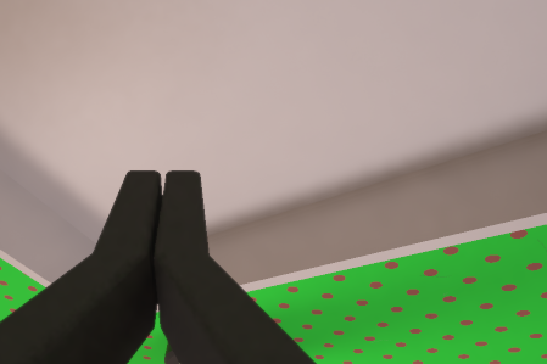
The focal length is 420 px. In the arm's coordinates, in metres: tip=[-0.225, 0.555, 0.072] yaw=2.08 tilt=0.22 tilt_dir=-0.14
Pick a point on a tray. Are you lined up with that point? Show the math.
Tray: at (220, 39)
Where the gripper would land: (213, 32)
Error right in the picture ≈ 0.003 m
Error up in the picture ≈ -0.004 m
Picture right, in the arm's axes = (cos(yaw), sin(yaw)) = (cos(2.08), sin(2.08)) = (-0.487, 0.873)
Picture up, in the arm's axes = (-sin(yaw), cos(yaw)) = (-0.873, -0.487)
Move = error right × picture right + error up × picture up = 0.003 × (-0.487, 0.873) + (-0.004) × (-0.873, -0.487) = (0.002, 0.005) m
New position = tip + move = (-0.225, 0.555) + (0.002, 0.005) = (-0.223, 0.560) m
Distance to move = √(0.002² + 0.005²) = 0.005 m
Lined up (within 0.02 m)? 0.005 < 0.02, so yes
